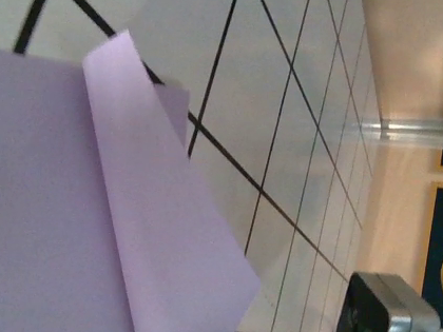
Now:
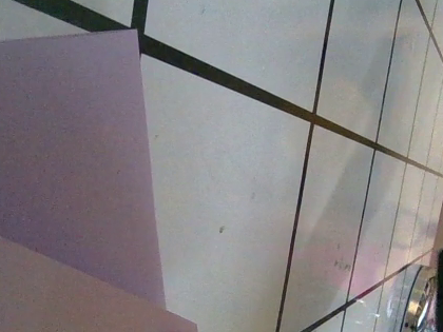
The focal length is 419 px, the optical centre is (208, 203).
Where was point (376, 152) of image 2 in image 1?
[295, 237]
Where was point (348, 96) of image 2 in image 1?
[279, 194]
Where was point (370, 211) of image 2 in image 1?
[290, 278]
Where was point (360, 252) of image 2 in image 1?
[282, 306]
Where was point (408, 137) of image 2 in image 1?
[318, 237]
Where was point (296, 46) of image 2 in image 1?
[254, 159]
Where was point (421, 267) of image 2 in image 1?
out of view
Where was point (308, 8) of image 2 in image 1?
[261, 141]
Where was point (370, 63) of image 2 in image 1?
[293, 179]
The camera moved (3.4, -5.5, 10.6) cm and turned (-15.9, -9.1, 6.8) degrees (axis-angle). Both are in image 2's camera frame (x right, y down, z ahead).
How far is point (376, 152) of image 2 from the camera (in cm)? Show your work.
In image 1: (295, 237)
Lens distortion: small
Without the rotation = (295, 237) rotated by (15.9, 9.1, -6.8) degrees = (367, 103)
Parallax in y = 103 − 152 = -49 px
Pixels from centre = 103 − 203 = -100 px
Depth = (focal length × move down − pixels from centre × move ahead) / parallax = (419 × (-5.5) − (-100) × 10.6) / (-49) = (-2304.5 − (-1060)) / (-49) = -1244.5 / (-49) = 25.4 cm
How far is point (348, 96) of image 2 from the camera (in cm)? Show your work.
In image 1: (279, 194)
Lens distortion: small
Without the rotation = (279, 194) rotated by (15.9, 9.1, -6.8) degrees = (347, 57)
Parallax in y = 57 − 96 = -39 px
Pixels from centre = 57 − 203 = -146 px
Depth = (focal length × move down − pixels from centre × move ahead) / parallax = (419 × (-5.5) − (-146) × 10.6) / (-39) = (-2304.5 − (-1547.6)) / (-39) = -756.9 / (-39) = 19.4 cm
